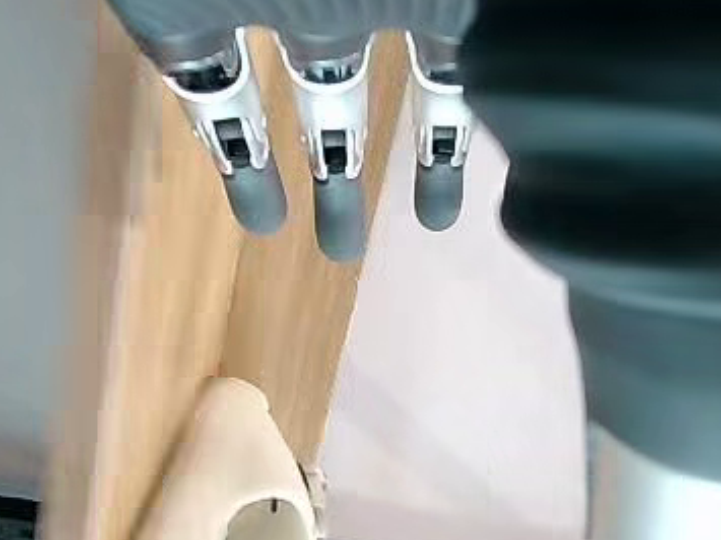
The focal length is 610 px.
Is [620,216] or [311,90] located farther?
[311,90]

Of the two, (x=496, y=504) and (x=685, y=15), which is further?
(x=496, y=504)

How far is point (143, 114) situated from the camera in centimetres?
12.7

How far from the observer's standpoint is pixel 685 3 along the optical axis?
0.045m

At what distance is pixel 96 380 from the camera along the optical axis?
0.447ft

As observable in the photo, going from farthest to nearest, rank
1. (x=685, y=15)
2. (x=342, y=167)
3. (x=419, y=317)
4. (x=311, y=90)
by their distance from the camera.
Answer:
1. (x=419, y=317)
2. (x=342, y=167)
3. (x=311, y=90)
4. (x=685, y=15)

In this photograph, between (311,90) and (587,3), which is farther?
(311,90)

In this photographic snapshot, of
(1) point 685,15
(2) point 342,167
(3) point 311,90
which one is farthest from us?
(2) point 342,167

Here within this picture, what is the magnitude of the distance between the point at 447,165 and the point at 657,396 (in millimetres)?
107

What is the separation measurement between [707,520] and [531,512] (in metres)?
0.457

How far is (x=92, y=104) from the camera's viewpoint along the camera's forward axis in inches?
4.93

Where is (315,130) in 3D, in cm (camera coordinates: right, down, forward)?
(-0.9, -2.8, 13.0)

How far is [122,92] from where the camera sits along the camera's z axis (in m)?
0.126

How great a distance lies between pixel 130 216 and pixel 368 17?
74 mm

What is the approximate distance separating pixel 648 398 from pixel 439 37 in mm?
52

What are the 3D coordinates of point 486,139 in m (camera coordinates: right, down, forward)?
(0.078, -0.080, 0.389)

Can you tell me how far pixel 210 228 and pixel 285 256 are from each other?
12.6cm

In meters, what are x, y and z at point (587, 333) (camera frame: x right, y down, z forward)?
(0.024, 0.007, 0.064)

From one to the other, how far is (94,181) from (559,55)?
0.342ft

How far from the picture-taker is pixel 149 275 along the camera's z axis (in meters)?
0.150

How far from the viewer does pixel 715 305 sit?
0.051 meters

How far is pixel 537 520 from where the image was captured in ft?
1.559

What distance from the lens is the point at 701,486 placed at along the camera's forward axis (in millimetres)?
60
